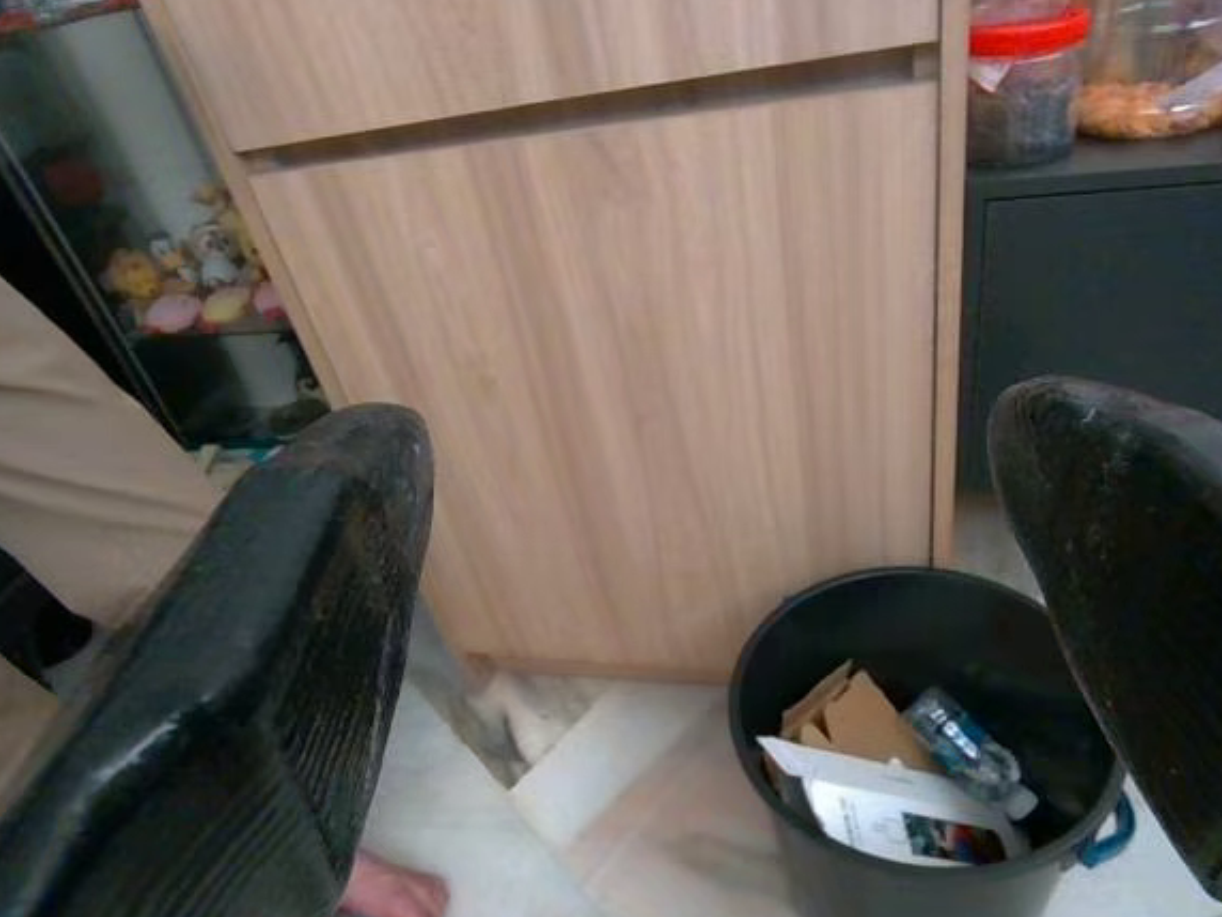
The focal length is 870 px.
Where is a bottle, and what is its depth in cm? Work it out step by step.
Pixel: (960, 744)
Edge pixels: (952, 778), (992, 738)
Span in the image = sqrt((992 - 952)**2 + (778 - 738)**2) = 57 px
Actual span ~ 5.1 cm
Distance = focal length * actual span / span in the image = 870 * 5.1 / 57 = 77.8 cm
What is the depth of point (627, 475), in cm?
78.5
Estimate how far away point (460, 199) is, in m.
0.648
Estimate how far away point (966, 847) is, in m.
0.701
